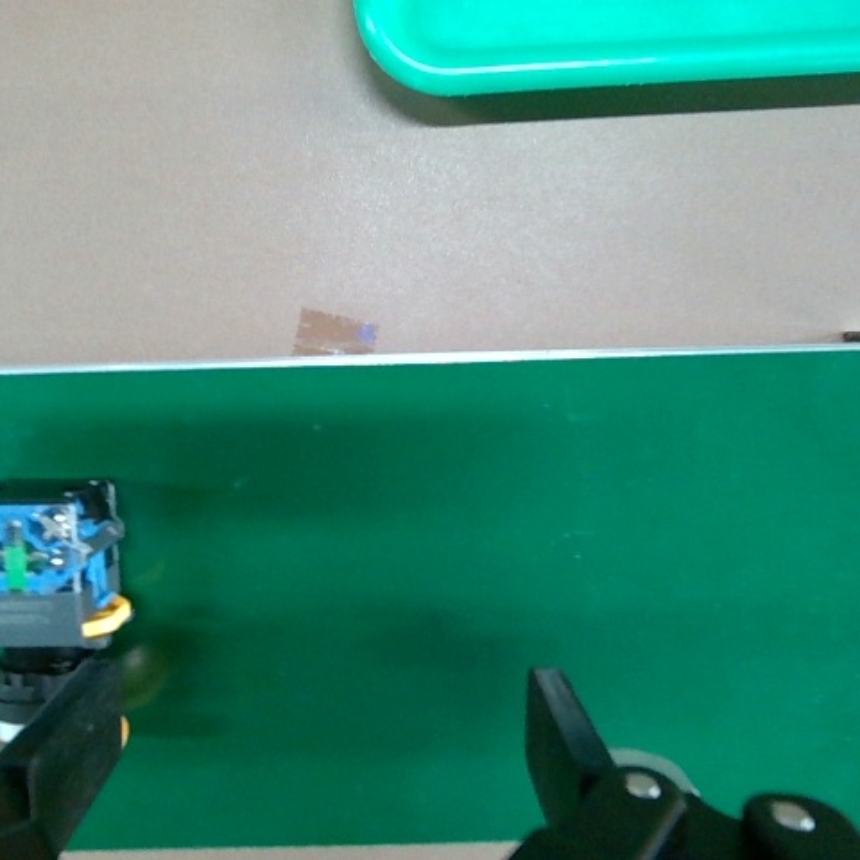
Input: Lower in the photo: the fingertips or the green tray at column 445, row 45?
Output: The fingertips.
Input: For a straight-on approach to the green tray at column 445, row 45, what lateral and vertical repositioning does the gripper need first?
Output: Right by 3.6 cm; up by 18.4 cm.
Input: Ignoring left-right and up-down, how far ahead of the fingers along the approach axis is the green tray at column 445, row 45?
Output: Around 9.6 cm.
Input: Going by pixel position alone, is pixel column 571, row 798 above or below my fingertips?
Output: Below.
